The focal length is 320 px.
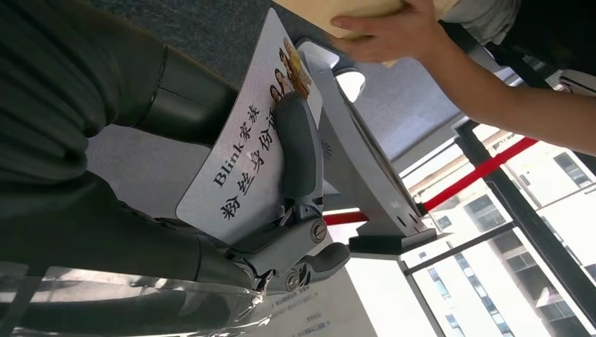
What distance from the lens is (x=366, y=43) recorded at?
46.0 centimetres

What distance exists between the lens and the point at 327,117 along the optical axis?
136.5 cm

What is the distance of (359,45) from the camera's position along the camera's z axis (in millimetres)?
466
